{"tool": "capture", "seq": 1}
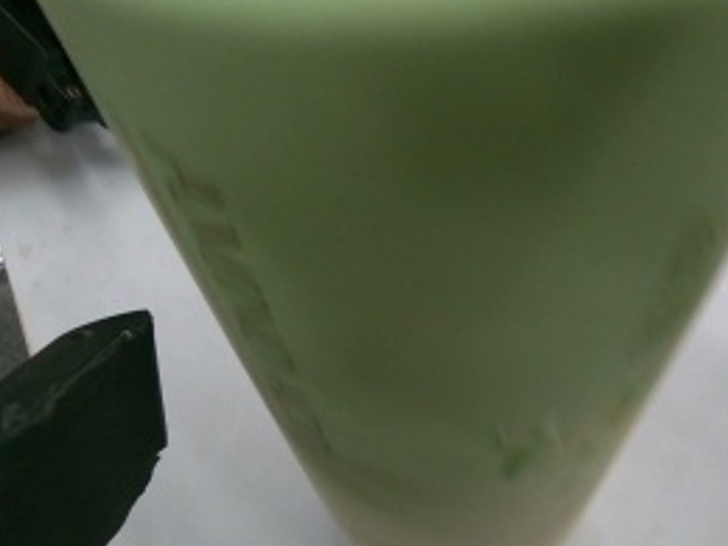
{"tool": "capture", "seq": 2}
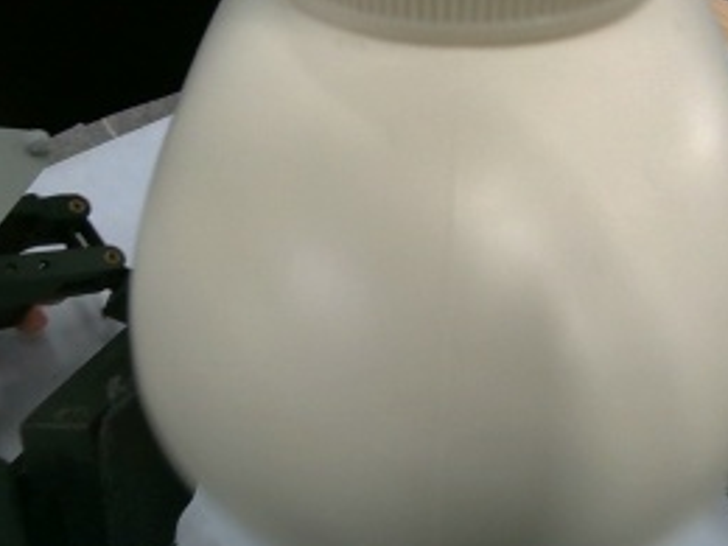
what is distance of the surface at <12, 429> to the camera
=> Estimated at 234 mm.
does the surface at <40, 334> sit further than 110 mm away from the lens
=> yep
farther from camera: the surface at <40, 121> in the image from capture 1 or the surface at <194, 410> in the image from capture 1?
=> The surface at <40, 121> in the image from capture 1 is the more distant one.
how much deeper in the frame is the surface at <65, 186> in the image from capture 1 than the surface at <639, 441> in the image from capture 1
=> It's 118 mm deeper.
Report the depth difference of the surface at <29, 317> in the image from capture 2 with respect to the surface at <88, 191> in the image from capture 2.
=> Just about -83 mm.
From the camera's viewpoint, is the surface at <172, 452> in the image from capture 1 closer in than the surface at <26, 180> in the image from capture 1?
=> yep
